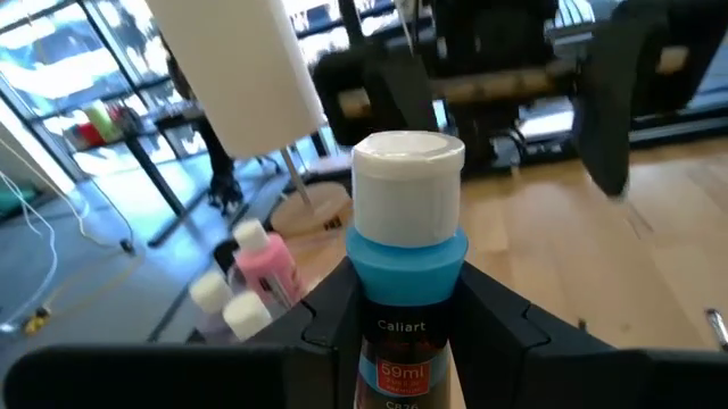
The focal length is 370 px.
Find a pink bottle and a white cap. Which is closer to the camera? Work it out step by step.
Pink bottle: pixel (264, 259), depth: about 34.9 cm
White cap: pixel (246, 316), depth: about 25.4 cm
Depths: 25.4 < 34.9
Answer: white cap
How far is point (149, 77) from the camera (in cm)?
344.7
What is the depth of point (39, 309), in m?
2.254
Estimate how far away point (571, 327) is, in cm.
6.5
